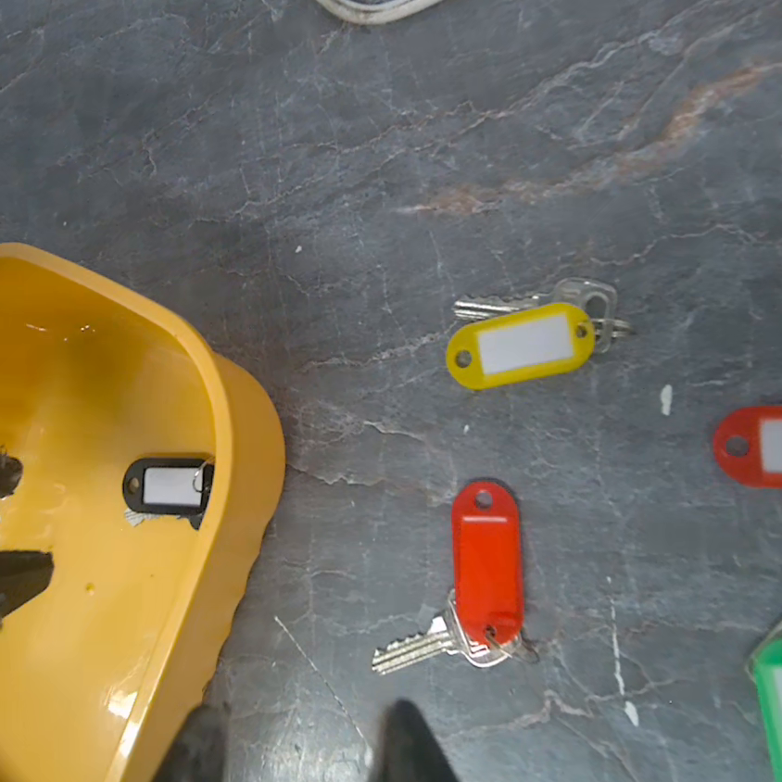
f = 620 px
Q1. Swinging the camera to the left, is the red tag @ (780,446) lost from view later or earlier than the middle of the current shot?
A1. Earlier

Q2. When shrinking the frame from the left edge only, which survives the crop longest, the red-tagged key @ (484,515) or the red tag @ (780,446)?
A2. The red tag

